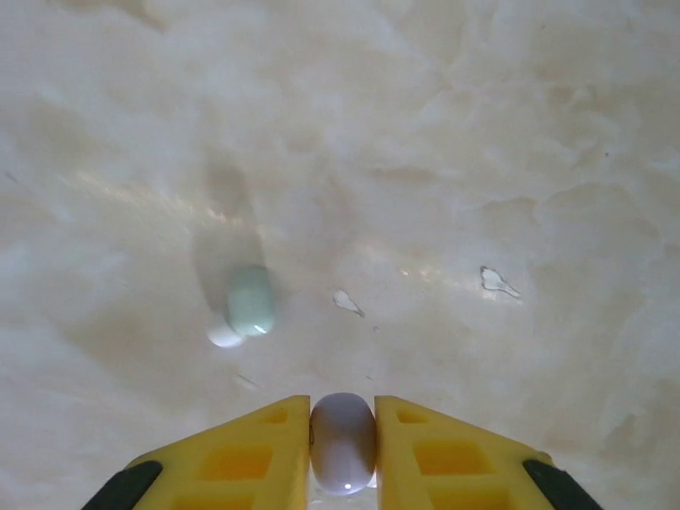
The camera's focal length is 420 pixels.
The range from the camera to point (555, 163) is 14.3 centimeters.
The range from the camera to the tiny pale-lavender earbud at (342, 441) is 8.5 centimeters.
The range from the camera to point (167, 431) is 14.1 centimeters.
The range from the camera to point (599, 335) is 14.9 centimeters.
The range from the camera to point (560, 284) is 14.6 centimeters.
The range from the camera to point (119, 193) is 13.5 centimeters.
